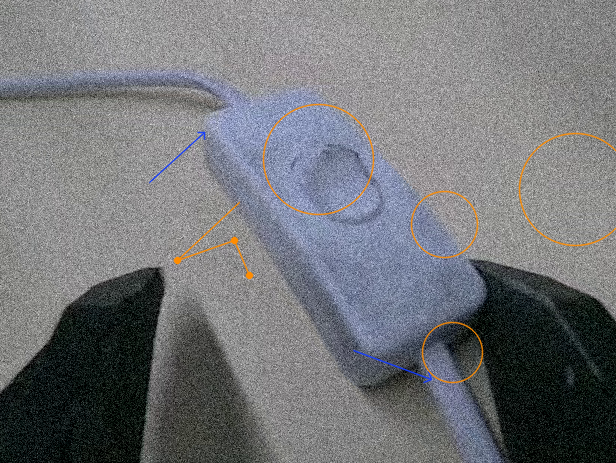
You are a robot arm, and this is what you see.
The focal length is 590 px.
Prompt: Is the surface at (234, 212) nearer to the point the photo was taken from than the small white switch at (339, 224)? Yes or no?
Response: no

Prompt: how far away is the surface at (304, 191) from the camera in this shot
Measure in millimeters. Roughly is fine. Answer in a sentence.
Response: From the viewpoint of this photo, the surface at (304, 191) is 103mm away.

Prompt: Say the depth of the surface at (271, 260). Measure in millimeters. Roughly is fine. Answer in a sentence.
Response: The distance between the lens and the surface at (271, 260) is 107mm.

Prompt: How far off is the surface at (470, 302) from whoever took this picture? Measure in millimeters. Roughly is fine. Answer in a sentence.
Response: Along the camera's viewing axis, the surface at (470, 302) is 95mm out.

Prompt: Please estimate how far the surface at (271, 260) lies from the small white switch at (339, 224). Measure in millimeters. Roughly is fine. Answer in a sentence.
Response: In the real scene, the surface at (271, 260) and the small white switch at (339, 224) are separated by 16mm, point to point.

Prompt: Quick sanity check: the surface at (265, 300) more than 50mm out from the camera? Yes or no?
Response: yes

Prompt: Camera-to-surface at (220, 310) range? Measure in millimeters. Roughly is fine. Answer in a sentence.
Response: Relative to the camera, the surface at (220, 310) sits at a depth of 113mm.

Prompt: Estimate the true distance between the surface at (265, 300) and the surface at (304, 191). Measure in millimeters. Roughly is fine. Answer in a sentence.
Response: The real-world distance between the surface at (265, 300) and the surface at (304, 191) is approximately 24mm.

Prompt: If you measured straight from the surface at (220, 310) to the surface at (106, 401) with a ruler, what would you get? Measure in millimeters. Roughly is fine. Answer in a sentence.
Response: The segment joining the surface at (220, 310) and the surface at (106, 401) has a length of 46mm.

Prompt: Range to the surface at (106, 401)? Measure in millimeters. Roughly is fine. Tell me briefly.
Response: The camera depth at the surface at (106, 401) is 67mm.

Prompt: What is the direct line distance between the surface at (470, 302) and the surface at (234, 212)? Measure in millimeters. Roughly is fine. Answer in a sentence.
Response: Taking depth into account, the surface at (470, 302) and the surface at (234, 212) are 53mm apart.

